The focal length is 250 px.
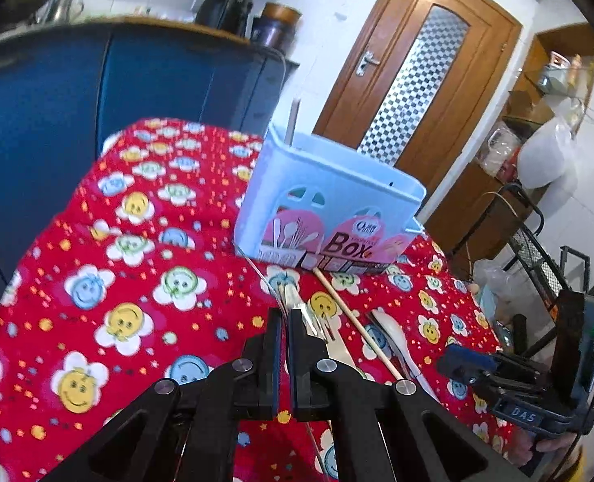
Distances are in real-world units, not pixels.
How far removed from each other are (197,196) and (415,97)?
58.45 inches

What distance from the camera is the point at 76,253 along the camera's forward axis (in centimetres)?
14.4

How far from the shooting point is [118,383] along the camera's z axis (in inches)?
4.02

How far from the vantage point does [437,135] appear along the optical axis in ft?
4.158

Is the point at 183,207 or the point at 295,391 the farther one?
the point at 183,207

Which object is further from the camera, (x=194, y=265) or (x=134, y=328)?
(x=194, y=265)

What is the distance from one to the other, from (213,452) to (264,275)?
0.581 ft

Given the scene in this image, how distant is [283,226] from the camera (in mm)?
205

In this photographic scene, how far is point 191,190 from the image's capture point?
26.2cm

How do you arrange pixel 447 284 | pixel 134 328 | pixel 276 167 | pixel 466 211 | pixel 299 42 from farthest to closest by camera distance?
pixel 299 42 → pixel 466 211 → pixel 447 284 → pixel 276 167 → pixel 134 328

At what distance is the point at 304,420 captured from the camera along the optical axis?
0.067 m

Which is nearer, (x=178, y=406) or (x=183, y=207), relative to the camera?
(x=178, y=406)

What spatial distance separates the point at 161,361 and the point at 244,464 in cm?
8.2

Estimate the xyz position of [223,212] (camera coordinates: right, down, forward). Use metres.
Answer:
(-0.078, -0.031, 0.261)

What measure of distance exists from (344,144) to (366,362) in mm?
1505

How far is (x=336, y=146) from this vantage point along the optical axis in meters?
0.228

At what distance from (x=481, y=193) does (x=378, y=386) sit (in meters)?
1.289

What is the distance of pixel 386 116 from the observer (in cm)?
132.5

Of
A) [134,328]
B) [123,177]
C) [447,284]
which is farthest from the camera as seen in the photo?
[447,284]

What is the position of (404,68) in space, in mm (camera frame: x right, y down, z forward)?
(638, -1017, 1127)

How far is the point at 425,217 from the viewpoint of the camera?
4.811 feet

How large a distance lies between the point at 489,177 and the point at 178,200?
1305 millimetres

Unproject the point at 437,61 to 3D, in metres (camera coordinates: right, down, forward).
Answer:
(0.833, -1.061, 1.032)
